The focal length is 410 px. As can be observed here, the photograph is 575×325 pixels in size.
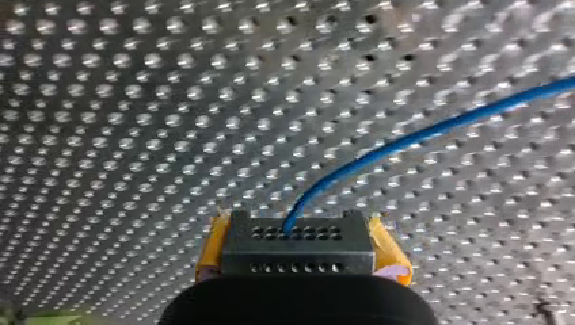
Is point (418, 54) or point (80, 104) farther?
point (80, 104)

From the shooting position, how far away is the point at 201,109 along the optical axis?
0.252 meters

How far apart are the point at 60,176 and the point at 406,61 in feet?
0.869

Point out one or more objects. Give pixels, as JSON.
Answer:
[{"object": "blue cable", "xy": [421, 136]}]

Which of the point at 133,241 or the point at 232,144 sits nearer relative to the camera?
the point at 232,144

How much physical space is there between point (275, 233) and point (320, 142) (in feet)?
0.484

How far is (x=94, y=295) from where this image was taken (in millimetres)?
427

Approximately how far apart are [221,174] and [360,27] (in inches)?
5.34

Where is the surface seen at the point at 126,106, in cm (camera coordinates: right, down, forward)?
(-10.3, -4.3, 26.1)

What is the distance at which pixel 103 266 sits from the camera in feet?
1.267

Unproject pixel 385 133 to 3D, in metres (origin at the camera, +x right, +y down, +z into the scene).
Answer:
(0.057, -0.024, 0.240)

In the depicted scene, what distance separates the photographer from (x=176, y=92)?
248 millimetres

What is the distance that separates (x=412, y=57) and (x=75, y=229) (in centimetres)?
30.9

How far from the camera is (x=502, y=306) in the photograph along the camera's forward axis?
322mm

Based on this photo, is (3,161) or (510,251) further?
(3,161)

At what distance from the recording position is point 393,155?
0.249m

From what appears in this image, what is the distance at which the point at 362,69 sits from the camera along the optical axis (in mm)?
218

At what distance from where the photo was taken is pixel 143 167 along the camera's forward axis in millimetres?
293
